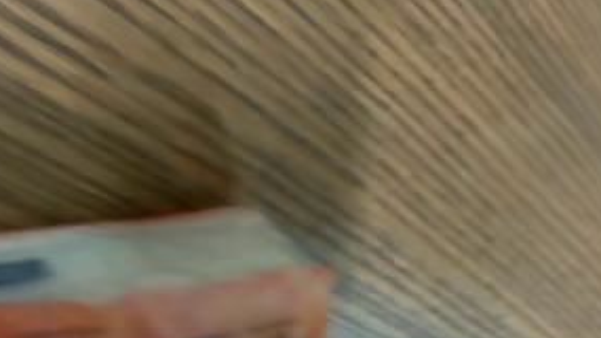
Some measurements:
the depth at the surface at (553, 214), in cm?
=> 16.1
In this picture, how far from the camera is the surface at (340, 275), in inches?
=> 5.1
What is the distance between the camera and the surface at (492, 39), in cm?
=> 13.1
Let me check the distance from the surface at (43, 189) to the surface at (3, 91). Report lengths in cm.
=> 1.5
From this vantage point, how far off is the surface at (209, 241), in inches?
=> 3.9
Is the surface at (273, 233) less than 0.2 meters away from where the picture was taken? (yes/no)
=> Yes.
